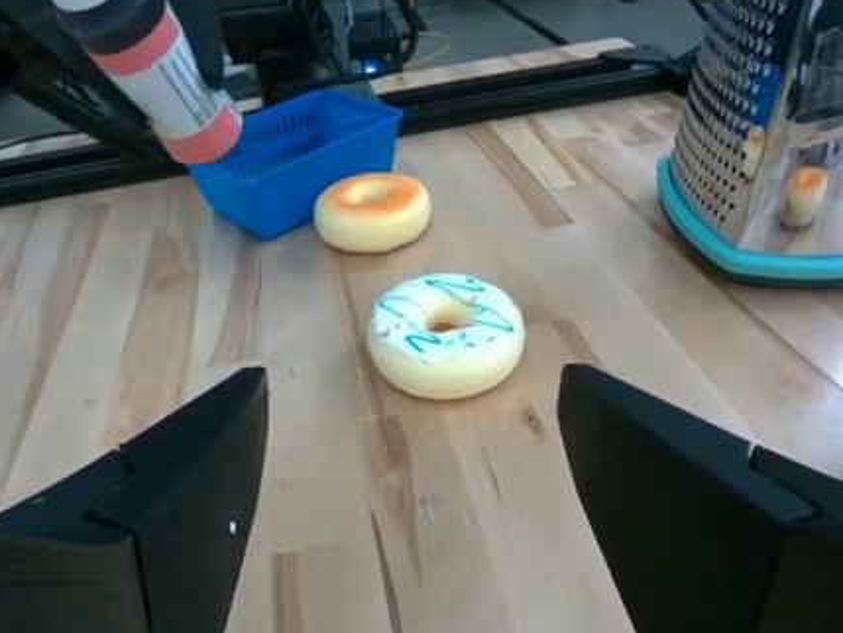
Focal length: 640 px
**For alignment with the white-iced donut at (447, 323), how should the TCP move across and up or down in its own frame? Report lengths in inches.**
1.3 right, 3.1 down

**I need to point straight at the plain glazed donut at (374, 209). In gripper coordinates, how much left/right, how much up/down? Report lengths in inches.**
0.2 left, 1.7 down

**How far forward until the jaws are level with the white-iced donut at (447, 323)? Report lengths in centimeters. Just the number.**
22.0

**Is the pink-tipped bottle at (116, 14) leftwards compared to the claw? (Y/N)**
Y.

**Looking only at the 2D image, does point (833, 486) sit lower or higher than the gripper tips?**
Lower.

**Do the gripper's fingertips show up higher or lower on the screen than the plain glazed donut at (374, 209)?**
Lower.

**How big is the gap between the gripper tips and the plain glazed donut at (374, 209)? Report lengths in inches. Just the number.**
13.2

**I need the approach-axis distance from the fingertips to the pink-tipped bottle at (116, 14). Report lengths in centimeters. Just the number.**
11.6

